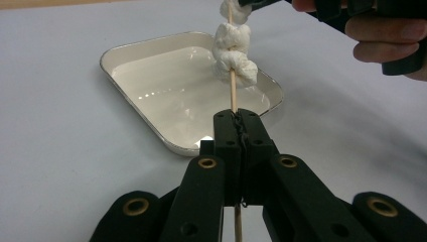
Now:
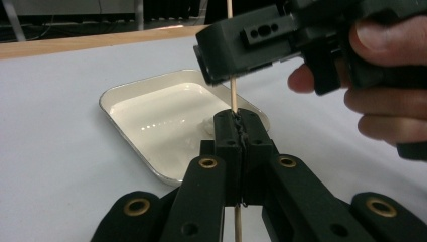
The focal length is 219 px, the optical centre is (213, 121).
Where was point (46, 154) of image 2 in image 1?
[46, 118]
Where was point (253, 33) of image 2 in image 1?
moved
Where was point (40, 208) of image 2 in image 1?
[43, 174]
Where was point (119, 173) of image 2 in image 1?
[125, 141]
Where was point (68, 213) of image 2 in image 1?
[74, 180]
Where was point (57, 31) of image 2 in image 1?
out of view
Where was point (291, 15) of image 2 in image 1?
moved
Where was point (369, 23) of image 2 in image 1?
out of view
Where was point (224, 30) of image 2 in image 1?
moved
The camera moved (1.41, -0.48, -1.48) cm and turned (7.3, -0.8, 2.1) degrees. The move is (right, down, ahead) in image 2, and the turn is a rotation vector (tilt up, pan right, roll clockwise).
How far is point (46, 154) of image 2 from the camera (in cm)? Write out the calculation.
In image 1: (46, 118)
Lens distortion: small
With the camera's turn undone = (46, 118) rotated by (-7.3, 0.8, -2.1) degrees = (50, 152)
Shift in x = 50 - 46 = 4 px, too small to triangulate
Estimated depth ≈ 19.0 cm
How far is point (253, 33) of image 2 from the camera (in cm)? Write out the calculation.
In image 1: it moved, so can't triangulate
Estimated depth ≈ 10.1 cm
